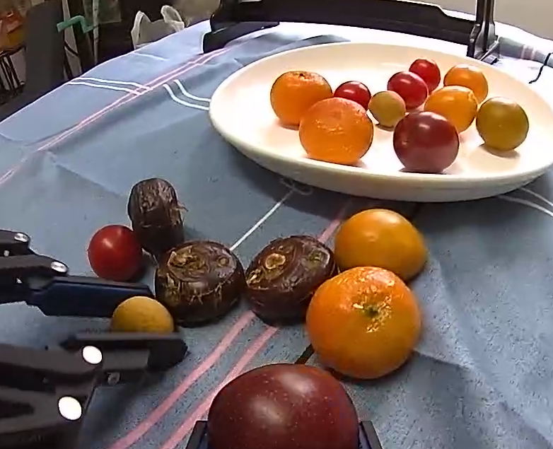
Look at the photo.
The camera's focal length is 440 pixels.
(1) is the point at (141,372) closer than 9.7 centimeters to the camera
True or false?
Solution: False
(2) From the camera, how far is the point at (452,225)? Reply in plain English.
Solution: Judging by eye, the point at (452,225) is 22.3 centimeters from the camera.
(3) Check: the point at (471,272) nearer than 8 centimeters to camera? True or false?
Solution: False
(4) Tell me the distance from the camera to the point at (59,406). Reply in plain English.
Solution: Along the camera's viewing axis, the point at (59,406) is 10.8 centimeters out.
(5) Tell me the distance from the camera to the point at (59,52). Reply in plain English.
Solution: The point at (59,52) sits 178.4 centimeters from the camera.
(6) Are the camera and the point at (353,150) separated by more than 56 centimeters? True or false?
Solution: False
